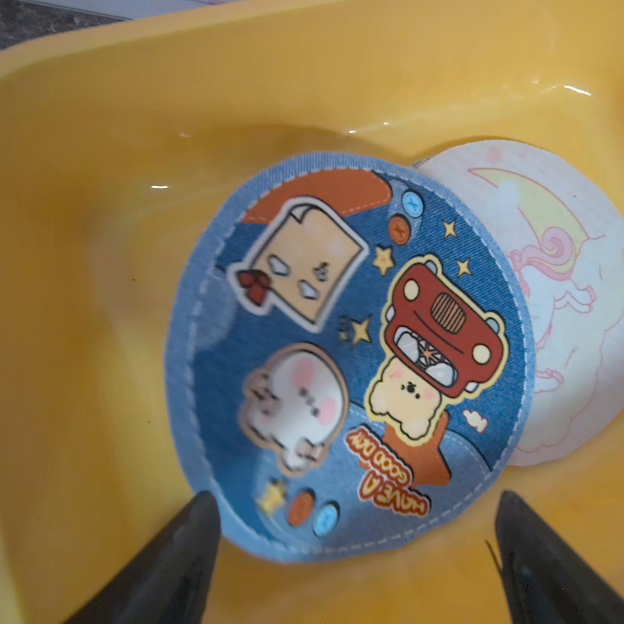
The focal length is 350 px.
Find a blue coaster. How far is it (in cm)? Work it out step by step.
Pixel: (351, 362)
Opposite edges: (308, 154), (384, 550)
Span in the image = √((384 - 308)² + (550 - 154)²) = 403 px
True span ≈ 17.0 cm
Distance from the camera = focal length · true span / span in the image = 350 · 17.0 / 403 = 14.8 cm
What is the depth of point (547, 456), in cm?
19.4
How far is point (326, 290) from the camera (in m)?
0.150
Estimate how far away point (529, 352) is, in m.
0.183
